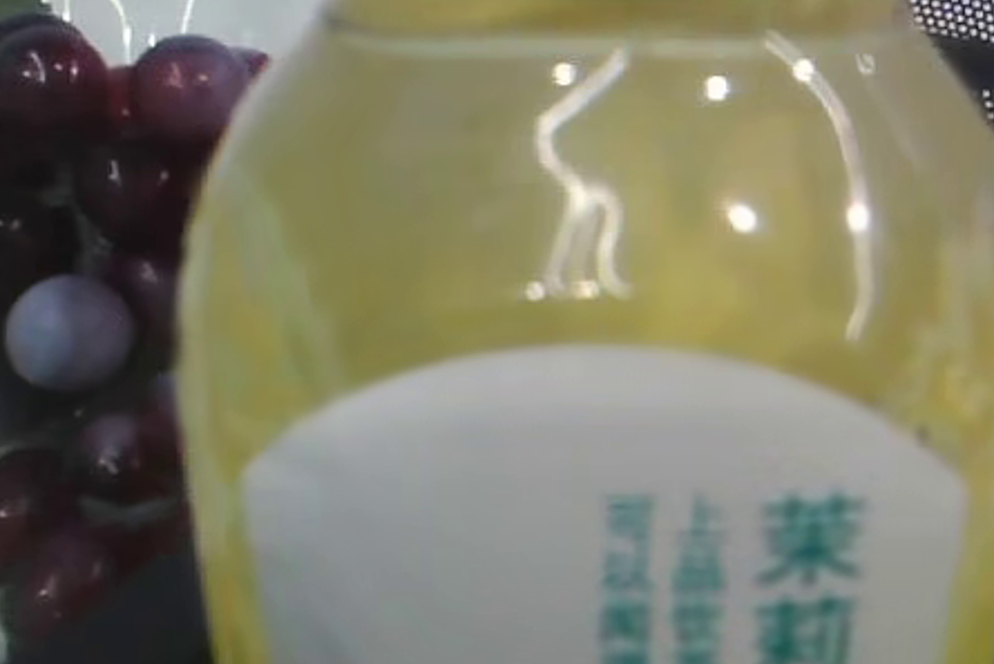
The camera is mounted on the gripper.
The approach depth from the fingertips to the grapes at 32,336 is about 0.05 meters.
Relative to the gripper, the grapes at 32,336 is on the left.
